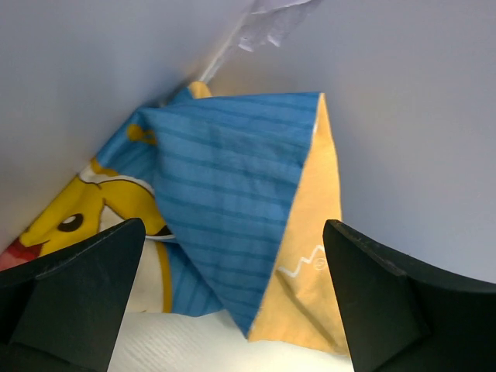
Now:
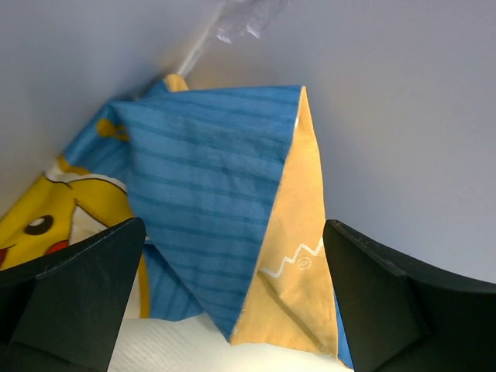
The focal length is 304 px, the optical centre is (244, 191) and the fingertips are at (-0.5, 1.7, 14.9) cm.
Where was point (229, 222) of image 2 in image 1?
[250, 223]
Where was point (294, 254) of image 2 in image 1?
[311, 255]
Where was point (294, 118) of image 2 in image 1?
[312, 124]
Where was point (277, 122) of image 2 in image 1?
[296, 127]
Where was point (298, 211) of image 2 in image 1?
[315, 213]
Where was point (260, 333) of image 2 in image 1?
[277, 331]
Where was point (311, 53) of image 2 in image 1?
[329, 61]
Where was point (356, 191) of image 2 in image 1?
[373, 194]
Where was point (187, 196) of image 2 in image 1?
[211, 197]
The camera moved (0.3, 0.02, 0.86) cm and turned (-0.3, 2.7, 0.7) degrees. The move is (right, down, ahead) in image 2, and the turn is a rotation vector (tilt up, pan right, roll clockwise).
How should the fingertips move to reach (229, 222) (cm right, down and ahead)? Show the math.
Same point in image 1: (250, 223)
Lens distortion: small
With the camera's turn undone = (250, 223) rotated by (0.3, -2.7, -0.7) degrees = (236, 221)
Disparity in x = 236 - 229 = 7 px, too small to triangulate
Depth ≈ 16.1 cm
Right of the camera = (x - centre x) · depth / focal length = (229 - 244) · 16.1 / 304 = -0.8 cm
Down from the camera = (y - centre y) · depth / focal length = (222 - 191) · 16.1 / 304 = 1.6 cm
From the fingertips = (right, down, depth) - fingertips = (-0.8, 1.6, 16.1) - (-0.5, 1.7, 14.9) = (-0.3, -0.1, 1.2) cm
Between the fingers? maybe
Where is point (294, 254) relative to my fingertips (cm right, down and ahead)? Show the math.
Same point in image 1: (311, 255)
Lens distortion: small
With the camera's turn undone = (311, 255) rotated by (0.3, -2.7, -0.7) degrees = (297, 252)
Disparity in x = 297 - 294 = 3 px, too small to triangulate
Depth ≈ 20.1 cm
Right of the camera = (x - centre x) · depth / focal length = (294 - 244) · 20.1 / 304 = 3.3 cm
Down from the camera = (y - centre y) · depth / focal length = (254 - 191) · 20.1 / 304 = 4.2 cm
From the fingertips = (right, down, depth) - fingertips = (3.3, 4.2, 20.1) - (-0.5, 1.7, 14.9) = (3.8, 2.5, 5.2) cm
Between the fingers? no
